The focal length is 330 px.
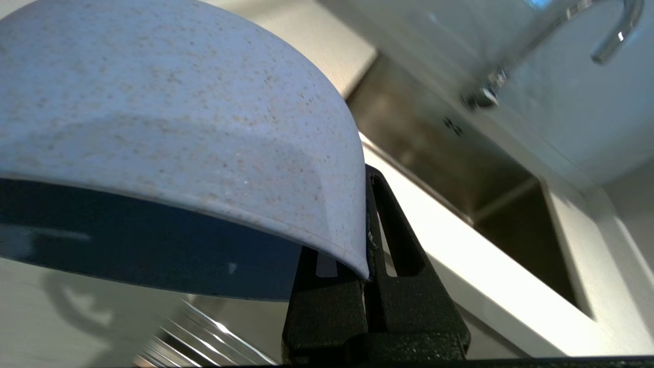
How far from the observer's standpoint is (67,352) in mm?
177

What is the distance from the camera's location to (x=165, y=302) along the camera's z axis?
215 millimetres
